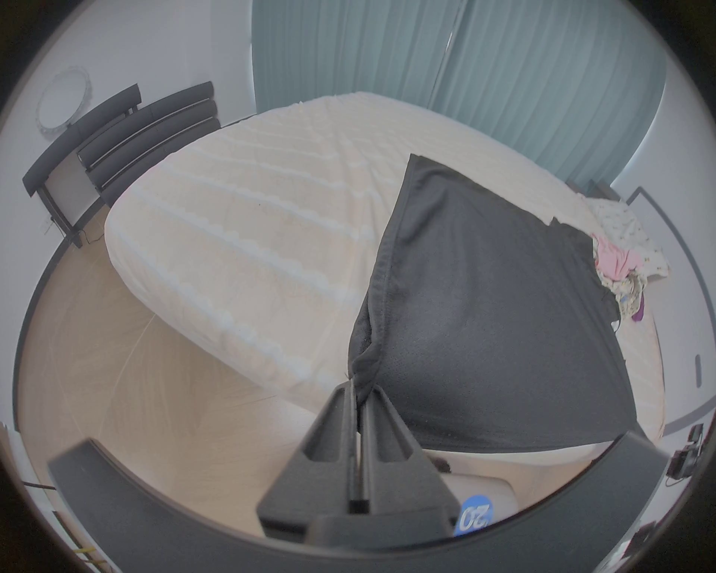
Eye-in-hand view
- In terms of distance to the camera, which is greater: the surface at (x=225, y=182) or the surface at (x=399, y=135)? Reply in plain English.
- Of the surface at (x=225, y=182) and the surface at (x=399, y=135), the more remote from the camera is the surface at (x=399, y=135).
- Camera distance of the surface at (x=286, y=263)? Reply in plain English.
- Looking through the camera, the surface at (x=286, y=263) is about 7.4 in away.
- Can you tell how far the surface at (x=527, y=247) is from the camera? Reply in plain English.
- The distance between the camera and the surface at (x=527, y=247) comes out to 10.1 in.
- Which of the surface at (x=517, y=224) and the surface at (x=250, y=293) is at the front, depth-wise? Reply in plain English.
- Of the surface at (x=250, y=293) and the surface at (x=517, y=224), the one nearer the lens is the surface at (x=250, y=293).
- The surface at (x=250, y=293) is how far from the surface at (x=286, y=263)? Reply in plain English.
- distance from the surface at (x=286, y=263) to the surface at (x=250, y=293) is roughly 1.8 in
